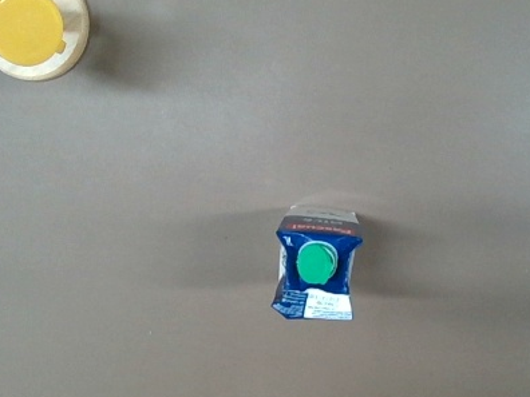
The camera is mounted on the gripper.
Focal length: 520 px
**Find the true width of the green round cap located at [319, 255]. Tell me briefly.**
Around 1.2 inches, I'd say.

